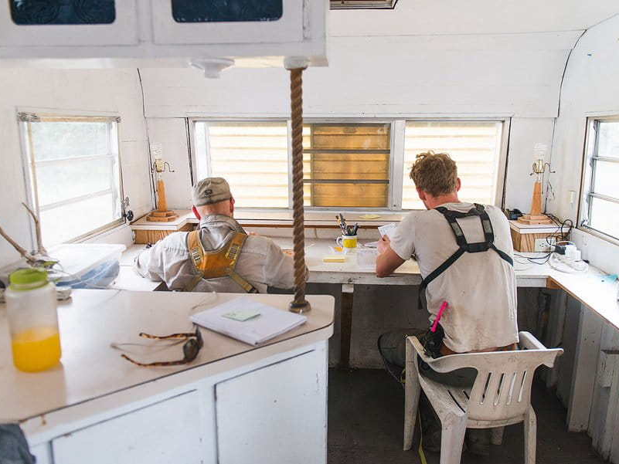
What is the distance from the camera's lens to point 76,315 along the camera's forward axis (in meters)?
1.51

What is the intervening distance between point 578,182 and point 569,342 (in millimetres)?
1022

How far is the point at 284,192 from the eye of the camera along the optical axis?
383cm

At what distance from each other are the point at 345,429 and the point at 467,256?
1.34 meters

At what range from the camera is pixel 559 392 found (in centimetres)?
312

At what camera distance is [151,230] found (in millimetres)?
3437

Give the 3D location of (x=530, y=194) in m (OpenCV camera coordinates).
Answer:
(1.61, -0.27, 3.59)

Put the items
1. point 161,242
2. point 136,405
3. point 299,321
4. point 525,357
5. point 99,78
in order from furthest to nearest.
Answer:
point 99,78
point 161,242
point 525,357
point 299,321
point 136,405

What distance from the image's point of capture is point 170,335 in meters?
1.35

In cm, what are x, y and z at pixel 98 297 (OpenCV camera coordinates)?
(-70, 22, 165)

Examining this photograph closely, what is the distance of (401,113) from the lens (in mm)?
3521

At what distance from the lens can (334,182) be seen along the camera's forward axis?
3.75 meters

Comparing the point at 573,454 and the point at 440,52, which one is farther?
the point at 440,52

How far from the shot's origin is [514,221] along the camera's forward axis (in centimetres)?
344

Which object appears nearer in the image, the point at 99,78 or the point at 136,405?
the point at 136,405

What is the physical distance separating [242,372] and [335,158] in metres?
2.61

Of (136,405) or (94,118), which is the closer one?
(136,405)

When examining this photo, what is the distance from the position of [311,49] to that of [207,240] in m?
1.35

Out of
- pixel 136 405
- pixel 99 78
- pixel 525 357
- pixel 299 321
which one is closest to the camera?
pixel 136 405

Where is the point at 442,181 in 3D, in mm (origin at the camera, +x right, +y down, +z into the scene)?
(635, -240, 2359)

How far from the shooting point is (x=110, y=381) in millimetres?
1128

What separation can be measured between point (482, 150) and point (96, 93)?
104 inches

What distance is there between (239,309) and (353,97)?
7.92ft
